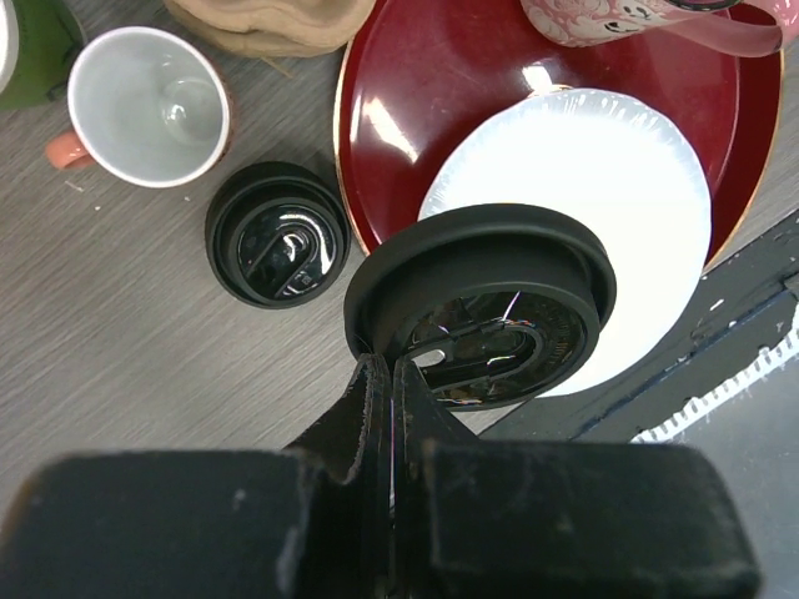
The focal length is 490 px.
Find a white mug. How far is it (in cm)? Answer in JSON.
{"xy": [151, 91], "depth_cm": 27.0}
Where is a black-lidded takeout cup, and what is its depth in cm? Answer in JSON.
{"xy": [481, 306], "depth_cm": 14.3}
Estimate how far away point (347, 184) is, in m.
0.308
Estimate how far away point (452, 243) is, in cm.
13.5
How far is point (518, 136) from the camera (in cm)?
29.7
